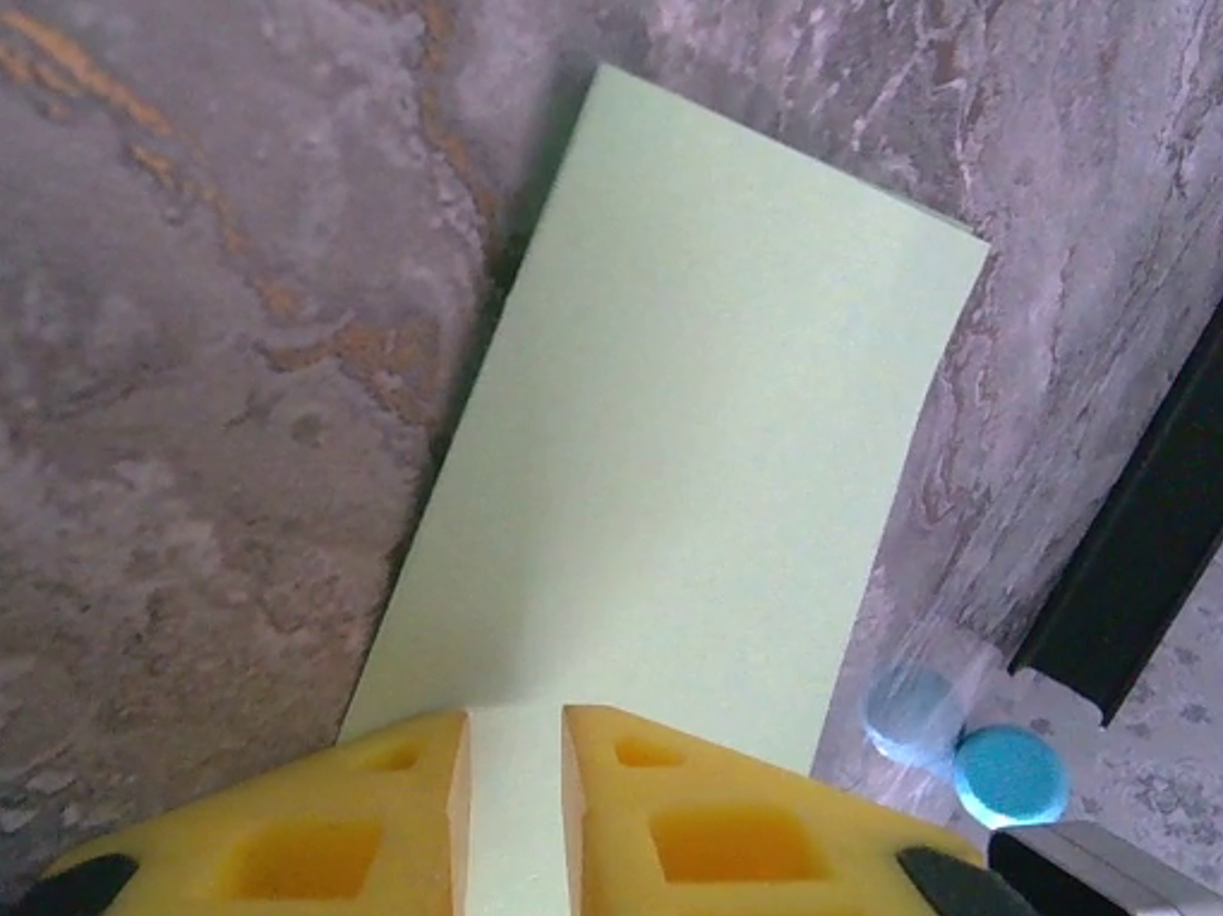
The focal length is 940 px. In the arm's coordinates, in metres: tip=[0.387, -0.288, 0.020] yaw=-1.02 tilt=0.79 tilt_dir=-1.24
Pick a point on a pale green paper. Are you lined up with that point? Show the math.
Pale green paper: pixel (653, 528)
Spot straight below the gripper: (509, 758)
Gap right in the picture ≈ 0.018 m
Gap up in the picture ≈ 0.021 m
Picture right, in the arm's axes = (cos(yaw), sin(yaw)) = (cos(-1.02), sin(-1.02)) = (0.523, -0.852)
Picture up, in the arm's axes = (-sin(yaw), cos(yaw)) = (0.852, 0.523)
Move = gap right * picture right + gap up * picture up = 0.018 * (0.523, -0.852) + 0.021 * (0.852, 0.523) = (0.027, -0.004) m
Target = tip + move = (0.387, -0.288) + (0.027, -0.004) = (0.414, -0.292) m
Length of the move = sqrt(0.027^2 + (-0.004)^2) = 0.027 m
Lined up (within 0.02 m)? 0.027 >= 0.02, so no
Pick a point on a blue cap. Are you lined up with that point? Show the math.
Blue cap: pixel (1008, 773)
Spot straight below the gripper: (509, 758)
Gap right in the picture ≈ 0.279 m
Gap up in the picture ≈ -0.275 m
Picture right, in the arm's axes = (cos(yaw), sin(yaw)) = (cos(-1.02), sin(-1.02)) = (0.523, -0.852)
Picture up, in the arm's axes = (-sin(yaw), cos(yaw)) = (0.852, 0.523)
Move = gap right * picture right + gap up * picture up = 0.279 * (0.523, -0.852) + (-0.275) * (0.852, 0.523) = (-0.088, -0.382) m
Target = tip + move = (0.387, -0.288) + (-0.088, -0.382) = (0.299, -0.670) m
Length of the move = sqrt((-0.088)^2 + (-0.382)^2) = 0.392 m
Lined up (within 0.02 m)? 0.392 >= 0.02, so no
